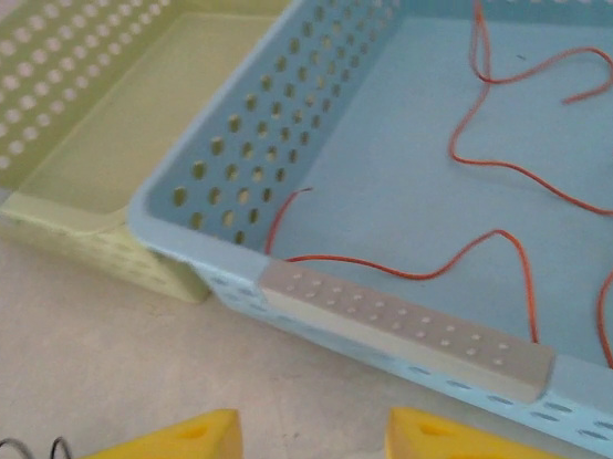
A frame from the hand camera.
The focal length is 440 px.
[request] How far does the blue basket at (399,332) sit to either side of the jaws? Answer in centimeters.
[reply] 2.3 cm right
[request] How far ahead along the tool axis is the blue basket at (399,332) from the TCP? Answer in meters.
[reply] 0.027 m
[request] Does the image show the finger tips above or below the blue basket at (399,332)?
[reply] below
